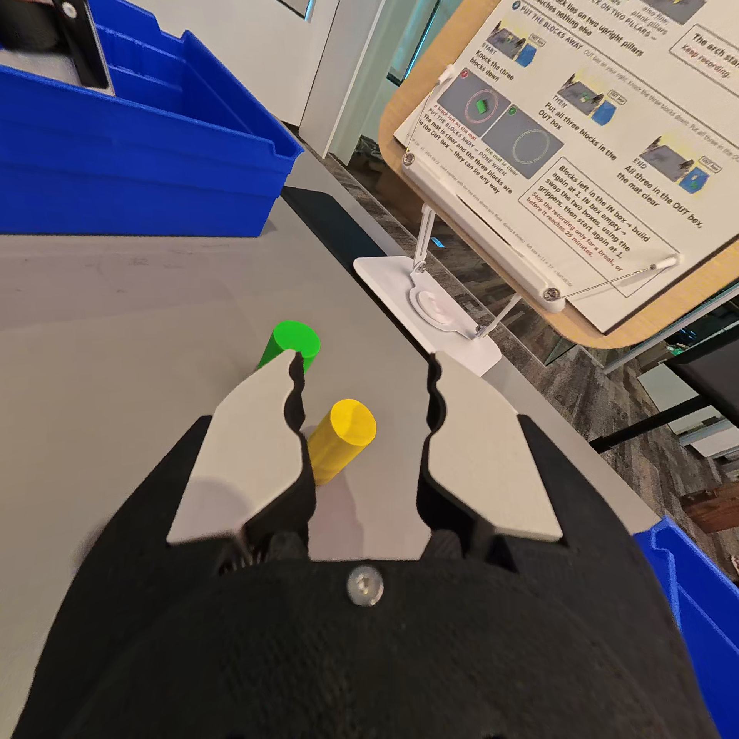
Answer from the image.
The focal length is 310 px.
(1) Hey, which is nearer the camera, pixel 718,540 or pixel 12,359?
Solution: pixel 12,359
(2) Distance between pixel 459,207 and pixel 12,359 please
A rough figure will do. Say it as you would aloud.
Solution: thirty-three centimetres
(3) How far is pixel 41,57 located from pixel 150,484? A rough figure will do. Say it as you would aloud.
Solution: thirty centimetres
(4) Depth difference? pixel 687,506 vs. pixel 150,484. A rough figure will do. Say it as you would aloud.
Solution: two hundred eight centimetres
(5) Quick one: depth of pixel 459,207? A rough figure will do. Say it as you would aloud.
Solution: twenty-nine centimetres
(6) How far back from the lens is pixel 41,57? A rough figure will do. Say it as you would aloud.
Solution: twenty centimetres
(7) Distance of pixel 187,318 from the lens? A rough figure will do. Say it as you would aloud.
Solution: twenty-four centimetres
